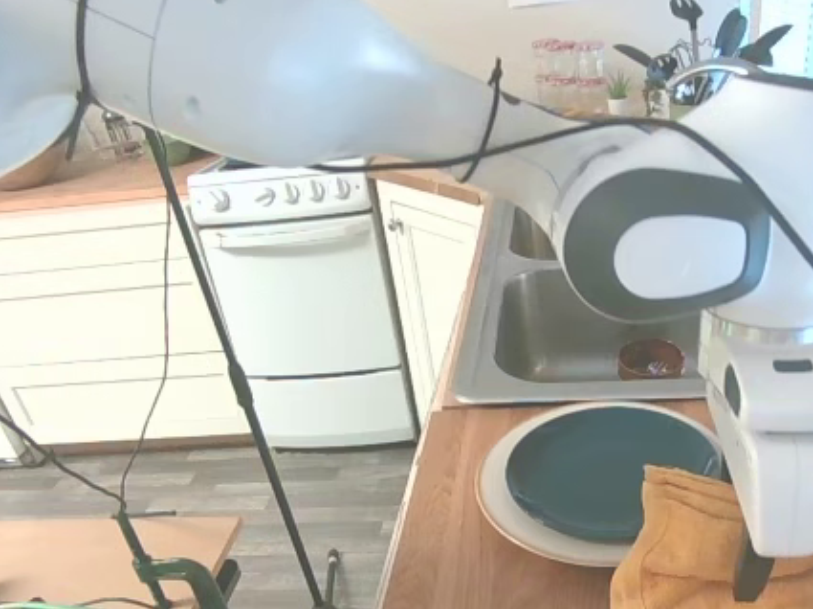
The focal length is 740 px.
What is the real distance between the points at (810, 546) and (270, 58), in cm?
38.0
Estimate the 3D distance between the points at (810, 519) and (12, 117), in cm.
47.2
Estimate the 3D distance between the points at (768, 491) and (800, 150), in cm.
18.2
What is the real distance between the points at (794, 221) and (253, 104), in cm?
28.1
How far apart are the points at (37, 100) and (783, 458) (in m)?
0.43
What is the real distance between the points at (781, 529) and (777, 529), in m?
0.002
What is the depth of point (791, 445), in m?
0.41
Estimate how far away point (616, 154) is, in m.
0.41
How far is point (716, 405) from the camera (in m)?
0.56
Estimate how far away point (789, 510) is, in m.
0.41
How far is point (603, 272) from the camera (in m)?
0.40
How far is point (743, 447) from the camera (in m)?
0.47
